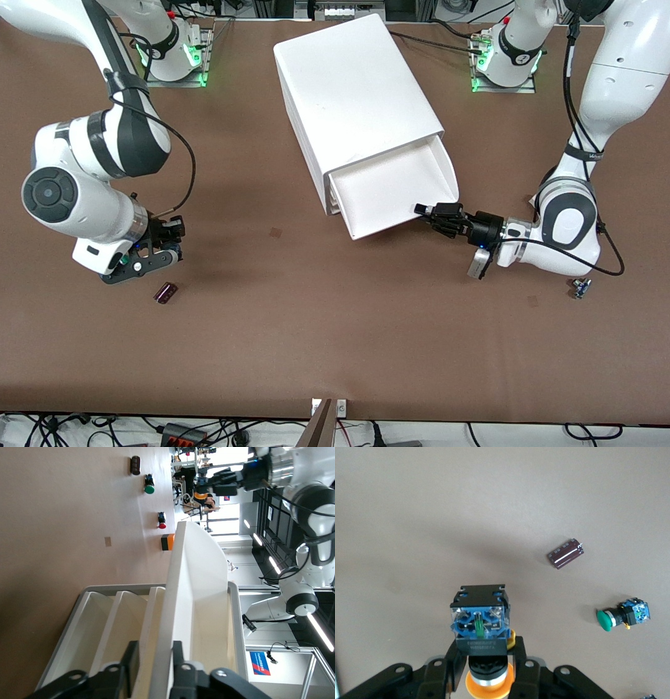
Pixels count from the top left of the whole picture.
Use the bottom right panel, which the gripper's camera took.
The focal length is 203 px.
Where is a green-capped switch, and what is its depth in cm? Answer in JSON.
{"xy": [622, 614], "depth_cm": 35.2}
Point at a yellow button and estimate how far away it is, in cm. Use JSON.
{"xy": [478, 620], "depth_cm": 12.6}
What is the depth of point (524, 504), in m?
0.34
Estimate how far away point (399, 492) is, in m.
0.34
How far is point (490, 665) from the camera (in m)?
0.14
